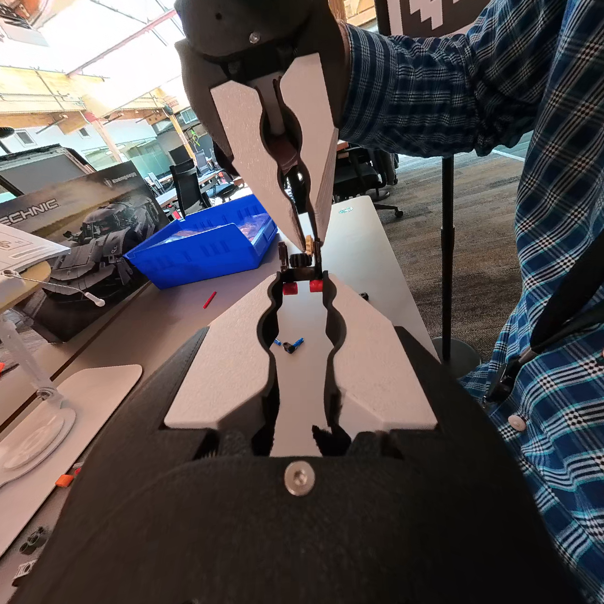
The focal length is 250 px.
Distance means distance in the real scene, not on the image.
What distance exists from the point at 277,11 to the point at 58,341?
2.259 ft

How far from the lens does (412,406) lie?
0.066 metres

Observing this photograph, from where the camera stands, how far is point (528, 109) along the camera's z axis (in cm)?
25.2

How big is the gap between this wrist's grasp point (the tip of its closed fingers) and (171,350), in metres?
0.316

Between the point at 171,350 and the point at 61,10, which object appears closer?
the point at 171,350

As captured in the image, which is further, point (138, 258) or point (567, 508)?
point (138, 258)

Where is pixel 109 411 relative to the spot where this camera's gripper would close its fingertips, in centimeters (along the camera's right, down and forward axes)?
(-23.9, 15.1, 16.4)

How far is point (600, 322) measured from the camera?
0.133 metres

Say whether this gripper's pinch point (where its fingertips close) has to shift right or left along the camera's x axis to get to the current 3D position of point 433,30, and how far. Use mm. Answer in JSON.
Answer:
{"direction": "right", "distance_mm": 250}

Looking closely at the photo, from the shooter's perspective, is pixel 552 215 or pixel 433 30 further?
pixel 433 30

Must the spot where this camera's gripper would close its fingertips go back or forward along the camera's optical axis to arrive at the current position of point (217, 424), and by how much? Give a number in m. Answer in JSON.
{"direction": "back", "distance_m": 0.089}

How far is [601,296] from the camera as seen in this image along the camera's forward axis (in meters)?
0.143

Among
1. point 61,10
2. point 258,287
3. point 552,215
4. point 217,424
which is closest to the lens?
point 217,424

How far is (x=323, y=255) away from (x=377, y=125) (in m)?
0.238

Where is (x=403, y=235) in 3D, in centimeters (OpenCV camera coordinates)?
(78.9, -51.9, 196.6)

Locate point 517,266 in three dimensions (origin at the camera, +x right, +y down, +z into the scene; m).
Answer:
(1.133, -0.186, 1.335)

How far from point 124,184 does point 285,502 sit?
79.5 centimetres

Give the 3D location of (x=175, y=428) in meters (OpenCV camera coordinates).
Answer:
(-0.031, 0.031, 0.062)

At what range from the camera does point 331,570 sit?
0.039 meters

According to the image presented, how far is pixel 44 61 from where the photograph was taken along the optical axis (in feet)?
10.999

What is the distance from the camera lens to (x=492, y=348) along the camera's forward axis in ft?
3.377

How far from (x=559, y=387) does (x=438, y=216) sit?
223.5 cm

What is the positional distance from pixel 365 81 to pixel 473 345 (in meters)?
1.137

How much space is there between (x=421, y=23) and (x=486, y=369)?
0.643m

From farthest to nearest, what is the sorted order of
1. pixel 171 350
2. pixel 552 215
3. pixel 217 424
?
pixel 171 350
pixel 552 215
pixel 217 424

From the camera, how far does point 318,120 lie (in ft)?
0.454

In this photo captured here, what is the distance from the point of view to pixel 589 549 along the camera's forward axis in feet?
0.408
